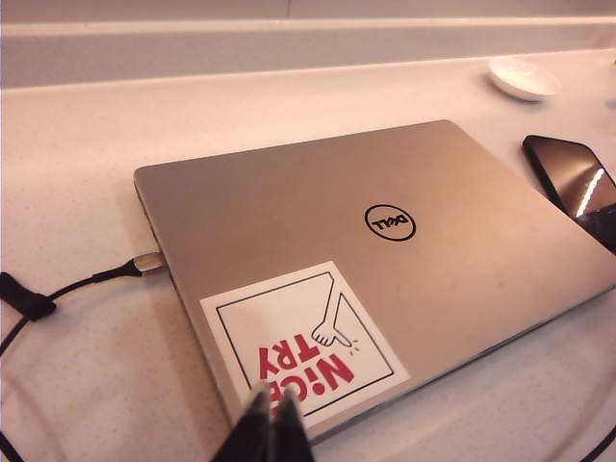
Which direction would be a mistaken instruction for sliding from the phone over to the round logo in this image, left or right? right
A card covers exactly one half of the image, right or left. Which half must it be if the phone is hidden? right
